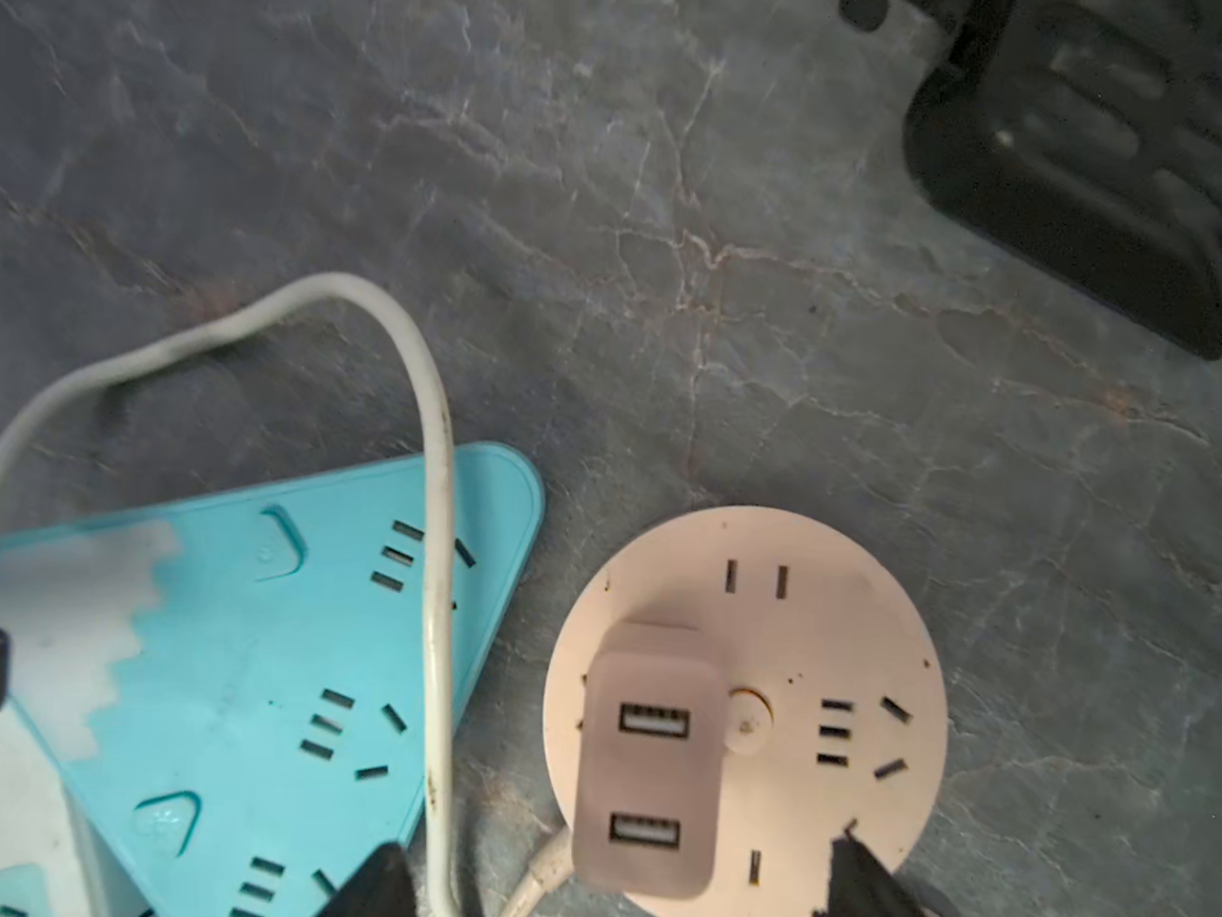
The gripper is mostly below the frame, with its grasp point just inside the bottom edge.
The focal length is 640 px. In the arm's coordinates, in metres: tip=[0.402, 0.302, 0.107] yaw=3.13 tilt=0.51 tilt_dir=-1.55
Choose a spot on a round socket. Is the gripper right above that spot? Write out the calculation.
Round socket: at (812, 618)
Going straight down, the gripper lands at: (613, 837)
Error right in the picture: about 0.050 m
Error up in the picture: about 0.033 m
Picture right, in the arm's axes = (cos(yaw), sin(yaw)) = (cos(3.13), sin(3.13)) = (-1.000, 0.012)
Picture up, in the arm's axes = (-sin(yaw), cos(yaw)) = (-0.012, -1.000)
Move = error right * picture right + error up * picture up = 0.050 * (-1.000, 0.012) + 0.033 * (-0.012, -1.000) = (-0.050, -0.032) m
Target = tip + move = (0.402, 0.302) + (-0.050, -0.032) = (0.352, 0.270) m
Length of the move = sqrt((-0.050)^2 + (-0.032)^2) = 0.059 m
Lined up (within 0.02 m)? 0.059 >= 0.02, so no
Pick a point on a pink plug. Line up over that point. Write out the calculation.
Pink plug: at (645, 765)
Going straight down, the gripper lands at: (613, 837)
Error right in the picture: about 0.006 m
Error up in the picture: about 0.012 m
Picture right, in the arm's axes = (cos(yaw), sin(yaw)) = (cos(3.13), sin(3.13)) = (-1.000, 0.012)
Picture up, in the arm's axes = (-sin(yaw), cos(yaw)) = (-0.012, -1.000)
Move = error right * picture right + error up * picture up = 0.006 * (-1.000, 0.012) + 0.012 * (-0.012, -1.000) = (-0.006, -0.012) m
Target = tip + move = (0.402, 0.302) + (-0.006, -0.012) = (0.396, 0.290) m
Length of the move = sqrt((-0.006)^2 + (-0.012)^2) = 0.013 m
Lined up already (within 0.02 m)? 0.013 < 0.02, so yes
